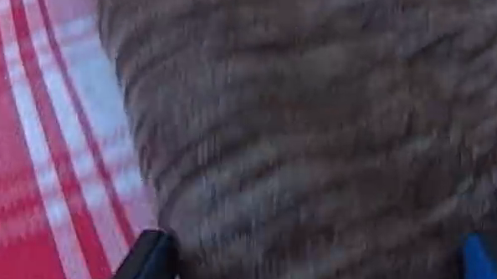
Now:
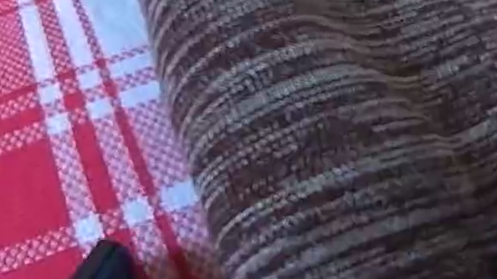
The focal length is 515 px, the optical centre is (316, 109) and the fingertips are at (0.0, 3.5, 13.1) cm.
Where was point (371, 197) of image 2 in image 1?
out of view
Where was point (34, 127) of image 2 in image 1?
[35, 213]
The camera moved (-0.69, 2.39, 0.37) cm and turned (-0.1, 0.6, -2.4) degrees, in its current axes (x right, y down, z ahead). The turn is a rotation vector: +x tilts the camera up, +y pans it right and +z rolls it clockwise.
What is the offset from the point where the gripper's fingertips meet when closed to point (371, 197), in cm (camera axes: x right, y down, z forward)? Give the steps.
In image 1: out of view, so can't triangulate
Estimated depth ≈ 9.6 cm
Right of the camera = (x - centre x) * depth / focal length = (371 - 316) * 9.6 / 515 = 1.0 cm
Down from the camera = (y - centre y) * depth / focal length = (197 - 109) * 9.6 / 515 = 1.6 cm
From the fingertips = (right, down, depth) - fingertips = (1.0, 1.6, 9.6) - (0.0, 3.5, 13.1) = (1.0, -1.9, -3.5) cm
Between the fingers? no
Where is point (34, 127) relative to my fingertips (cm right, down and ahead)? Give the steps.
In image 1: (35, 213)
Lens distortion: too large to triangulate
Estimated depth ≈ 14.1 cm
Right of the camera ≈ -8.6 cm
Down from the camera ≈ 0.6 cm
From the fingertips = (right, down, depth) - fingertips = (-8.6, 0.6, 14.1) - (0.0, 3.5, 13.1) = (-8.6, -2.9, 1.0) cm
Between the fingers? no
